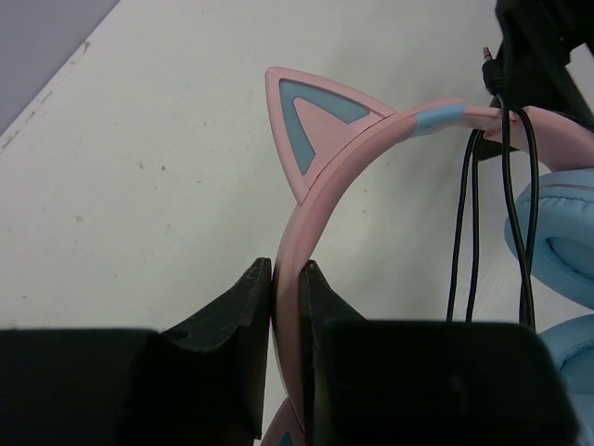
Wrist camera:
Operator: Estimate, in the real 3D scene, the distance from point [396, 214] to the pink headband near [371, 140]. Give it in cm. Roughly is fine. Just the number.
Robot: 26
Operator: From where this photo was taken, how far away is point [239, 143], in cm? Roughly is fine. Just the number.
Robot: 41
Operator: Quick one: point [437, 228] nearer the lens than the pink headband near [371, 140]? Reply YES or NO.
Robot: NO
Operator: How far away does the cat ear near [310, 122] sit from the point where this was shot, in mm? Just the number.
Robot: 131
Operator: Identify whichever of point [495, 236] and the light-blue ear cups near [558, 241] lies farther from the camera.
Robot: point [495, 236]
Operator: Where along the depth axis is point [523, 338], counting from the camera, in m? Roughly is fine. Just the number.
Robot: 0.03
